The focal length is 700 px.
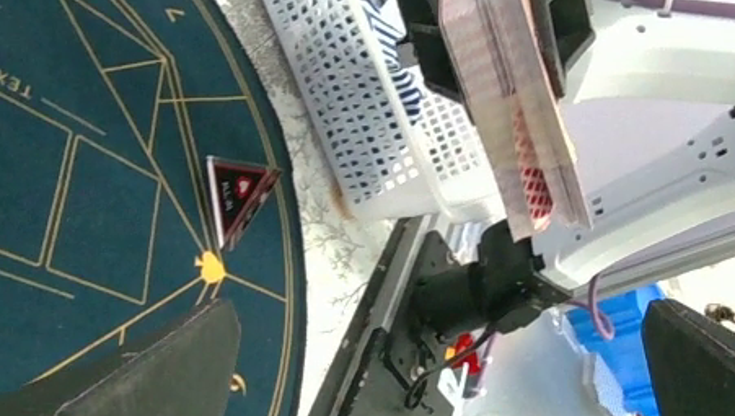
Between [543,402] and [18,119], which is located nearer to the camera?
[18,119]

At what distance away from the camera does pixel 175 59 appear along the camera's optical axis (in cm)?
52.7

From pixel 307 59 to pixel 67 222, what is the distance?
288 mm

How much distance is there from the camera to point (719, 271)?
103.0 cm

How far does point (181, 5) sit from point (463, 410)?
0.441 meters

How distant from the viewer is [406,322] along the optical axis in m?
0.639

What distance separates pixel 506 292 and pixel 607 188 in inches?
4.96

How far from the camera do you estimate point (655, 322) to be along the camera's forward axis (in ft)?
0.437

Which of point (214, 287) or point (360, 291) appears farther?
point (360, 291)

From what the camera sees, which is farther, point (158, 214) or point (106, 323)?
point (158, 214)

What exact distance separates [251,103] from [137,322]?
0.226m

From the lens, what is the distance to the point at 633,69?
390mm

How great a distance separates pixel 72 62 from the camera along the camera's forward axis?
449 mm

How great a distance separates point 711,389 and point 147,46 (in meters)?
0.475

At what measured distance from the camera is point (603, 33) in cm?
37.8

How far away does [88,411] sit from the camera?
0.090 meters

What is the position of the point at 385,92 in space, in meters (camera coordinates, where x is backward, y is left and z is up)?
(-0.580, -0.017, 0.095)

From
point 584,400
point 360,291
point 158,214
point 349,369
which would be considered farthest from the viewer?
point 584,400

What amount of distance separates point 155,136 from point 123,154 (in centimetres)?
3.4

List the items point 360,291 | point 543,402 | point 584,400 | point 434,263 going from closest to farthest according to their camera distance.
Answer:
point 360,291
point 434,263
point 543,402
point 584,400

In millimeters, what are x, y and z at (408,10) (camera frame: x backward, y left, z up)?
(-265, -16, 74)

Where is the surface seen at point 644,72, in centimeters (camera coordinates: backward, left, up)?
(-39.2, -16.1, 7.9)

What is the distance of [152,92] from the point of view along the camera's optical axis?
19.52 inches
